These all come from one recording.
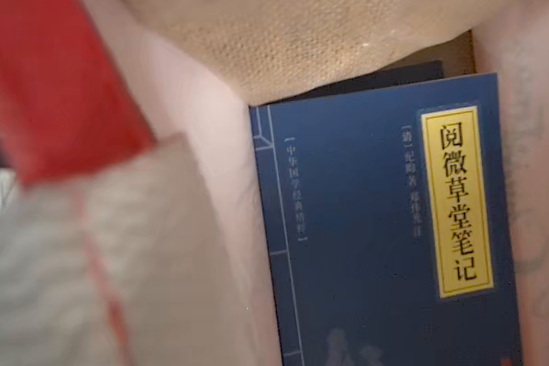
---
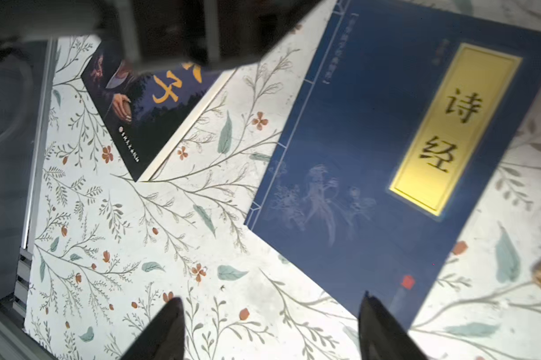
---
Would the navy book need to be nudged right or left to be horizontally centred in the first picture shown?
left

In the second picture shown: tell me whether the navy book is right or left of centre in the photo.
right

